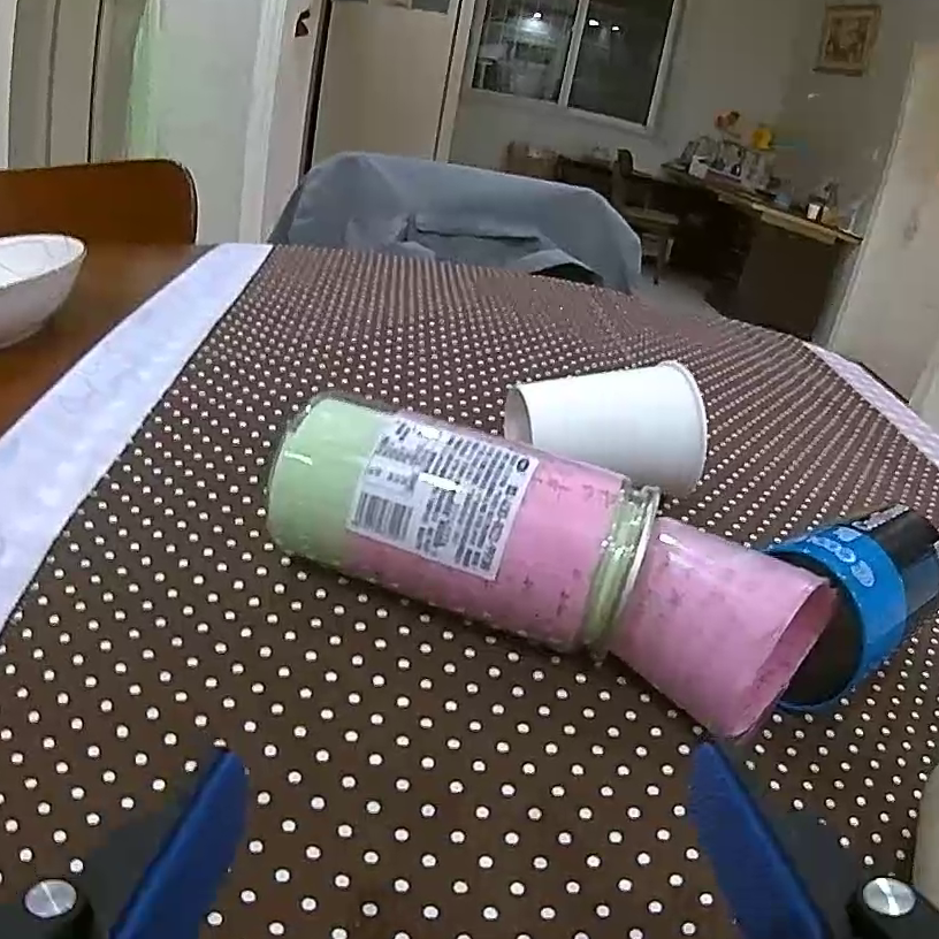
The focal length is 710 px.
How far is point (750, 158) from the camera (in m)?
4.135
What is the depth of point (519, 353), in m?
0.508
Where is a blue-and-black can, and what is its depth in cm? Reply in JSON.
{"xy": [862, 605], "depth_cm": 22.1}
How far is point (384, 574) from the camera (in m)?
0.249
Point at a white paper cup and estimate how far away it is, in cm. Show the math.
Pixel: (609, 427)
Edges: (533, 381), (707, 441)
Size in pixels = sqrt((707 - 533)^2 + (441 - 381)^2) = 184 px
Real size ≈ 8.9 cm
Depth = focal length * real size / size in pixels = 710 * 8.9 / 184 = 34.3 cm
